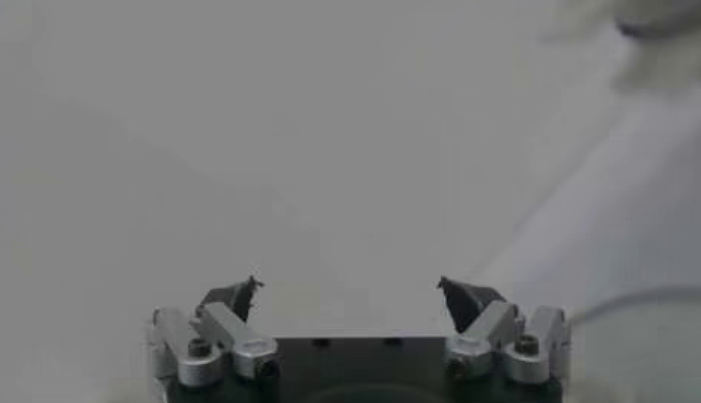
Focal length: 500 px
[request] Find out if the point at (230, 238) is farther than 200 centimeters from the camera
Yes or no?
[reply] no
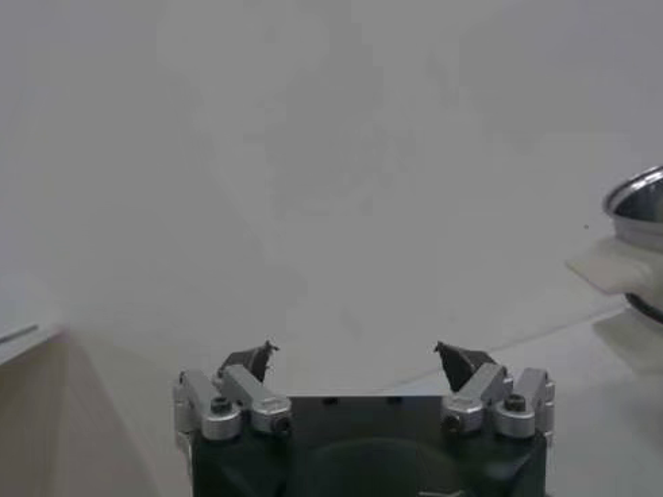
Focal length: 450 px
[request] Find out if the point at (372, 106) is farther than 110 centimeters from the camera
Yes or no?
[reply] no
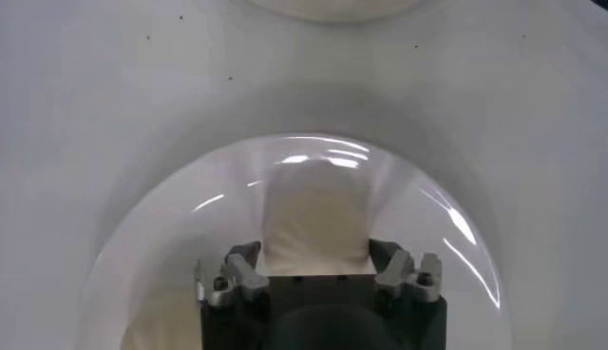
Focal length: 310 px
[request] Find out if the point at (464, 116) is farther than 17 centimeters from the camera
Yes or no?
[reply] yes
